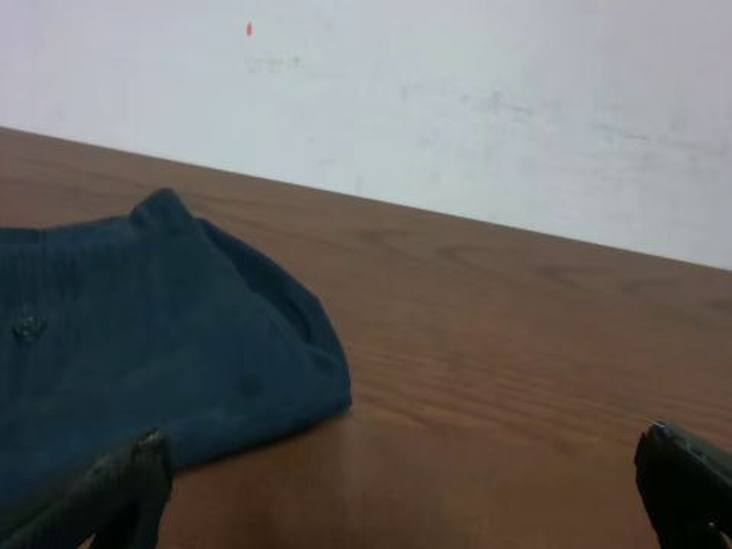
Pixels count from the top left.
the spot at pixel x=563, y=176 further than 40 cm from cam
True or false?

true

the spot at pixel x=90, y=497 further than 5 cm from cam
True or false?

true

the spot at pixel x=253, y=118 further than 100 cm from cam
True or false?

false

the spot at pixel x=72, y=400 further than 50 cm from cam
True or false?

false

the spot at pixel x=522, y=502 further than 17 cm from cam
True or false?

true

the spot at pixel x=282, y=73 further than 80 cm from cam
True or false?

false

